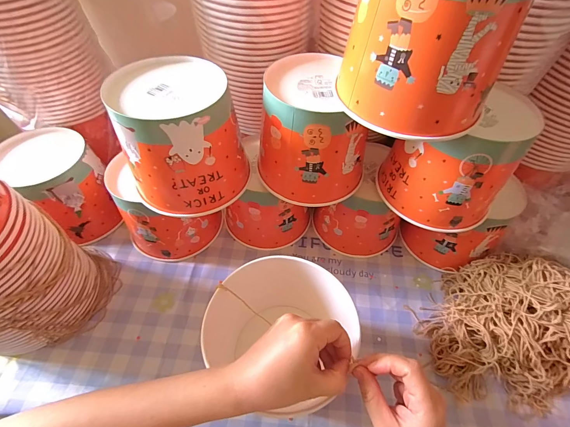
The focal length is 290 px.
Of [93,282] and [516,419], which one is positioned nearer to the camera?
[516,419]

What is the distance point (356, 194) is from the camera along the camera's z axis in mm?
431

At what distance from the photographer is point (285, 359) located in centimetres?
22.7

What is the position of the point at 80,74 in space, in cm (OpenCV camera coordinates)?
(-32.0, -21.8, 47.7)

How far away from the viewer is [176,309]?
1.464ft

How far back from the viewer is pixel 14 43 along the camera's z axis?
0.401 m

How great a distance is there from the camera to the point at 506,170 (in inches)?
12.44

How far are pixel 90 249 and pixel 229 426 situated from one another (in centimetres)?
35.8

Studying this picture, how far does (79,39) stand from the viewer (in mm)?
465

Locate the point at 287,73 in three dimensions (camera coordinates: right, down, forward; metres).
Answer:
(0.004, -0.176, 0.371)

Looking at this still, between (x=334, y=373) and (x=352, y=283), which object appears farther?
(x=352, y=283)

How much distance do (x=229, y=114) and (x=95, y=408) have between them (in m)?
0.302

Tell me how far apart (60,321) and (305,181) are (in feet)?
1.264

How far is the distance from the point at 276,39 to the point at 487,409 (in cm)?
56.2

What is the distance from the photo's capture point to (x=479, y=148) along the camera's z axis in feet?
1.004

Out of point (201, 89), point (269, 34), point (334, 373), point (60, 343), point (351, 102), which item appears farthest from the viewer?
point (60, 343)

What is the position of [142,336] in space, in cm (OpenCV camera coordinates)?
(-20.5, 17.8, 42.3)

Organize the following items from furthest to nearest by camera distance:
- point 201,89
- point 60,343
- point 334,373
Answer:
1. point 60,343
2. point 201,89
3. point 334,373

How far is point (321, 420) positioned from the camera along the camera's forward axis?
36.1 cm

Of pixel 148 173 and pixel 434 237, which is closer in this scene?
pixel 148 173

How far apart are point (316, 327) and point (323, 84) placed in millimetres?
280

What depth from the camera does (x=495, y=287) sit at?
0.406m

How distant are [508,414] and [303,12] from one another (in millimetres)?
585
